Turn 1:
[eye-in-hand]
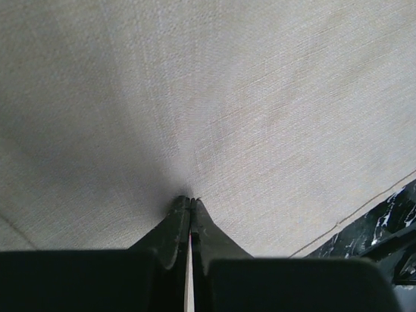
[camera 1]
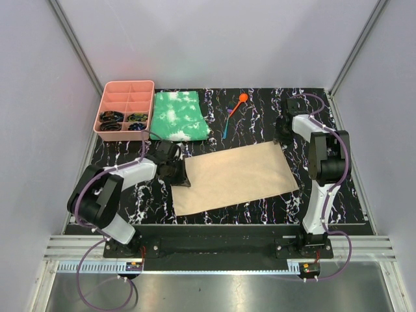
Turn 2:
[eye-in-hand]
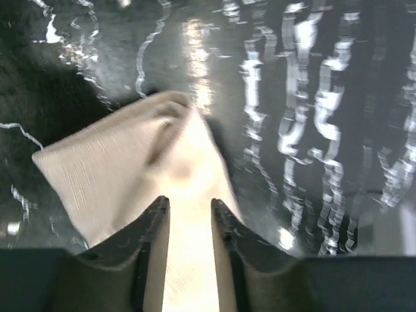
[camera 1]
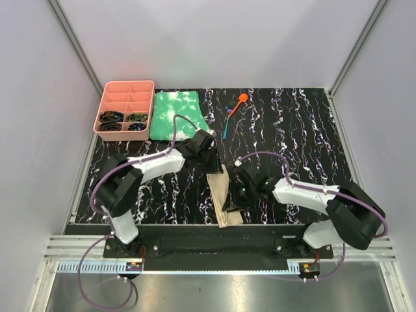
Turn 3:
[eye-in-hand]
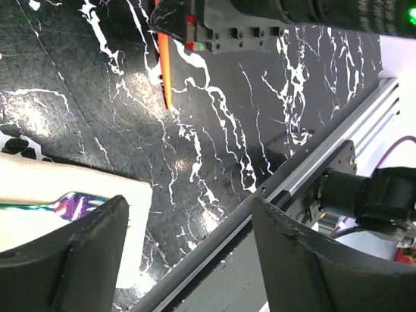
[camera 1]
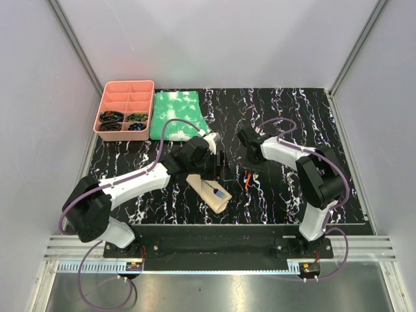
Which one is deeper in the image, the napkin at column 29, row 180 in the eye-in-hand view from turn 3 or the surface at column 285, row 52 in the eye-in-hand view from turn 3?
The surface at column 285, row 52 in the eye-in-hand view from turn 3.
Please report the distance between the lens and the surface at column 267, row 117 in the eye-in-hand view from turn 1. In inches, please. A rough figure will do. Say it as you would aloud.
Six inches.
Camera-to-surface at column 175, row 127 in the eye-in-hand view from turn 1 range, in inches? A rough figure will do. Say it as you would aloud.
Five inches.
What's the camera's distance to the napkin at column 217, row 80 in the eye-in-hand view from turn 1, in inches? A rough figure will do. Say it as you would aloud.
Five inches.
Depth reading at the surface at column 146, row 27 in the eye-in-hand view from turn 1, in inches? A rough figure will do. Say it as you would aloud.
Four inches.
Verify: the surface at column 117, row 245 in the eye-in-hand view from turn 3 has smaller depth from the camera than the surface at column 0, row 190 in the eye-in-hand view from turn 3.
Yes.
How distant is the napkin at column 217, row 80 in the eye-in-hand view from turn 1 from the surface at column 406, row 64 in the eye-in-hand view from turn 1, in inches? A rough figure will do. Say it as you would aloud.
Five inches.
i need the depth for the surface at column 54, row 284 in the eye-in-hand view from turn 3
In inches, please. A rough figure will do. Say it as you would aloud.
Three inches.
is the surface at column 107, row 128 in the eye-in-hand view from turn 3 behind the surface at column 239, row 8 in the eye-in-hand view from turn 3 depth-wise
Yes.
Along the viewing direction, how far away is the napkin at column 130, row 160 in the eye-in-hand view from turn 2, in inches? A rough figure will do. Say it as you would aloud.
Six inches.
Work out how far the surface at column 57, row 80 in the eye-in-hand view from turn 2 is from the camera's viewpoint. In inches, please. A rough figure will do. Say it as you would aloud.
Five inches.
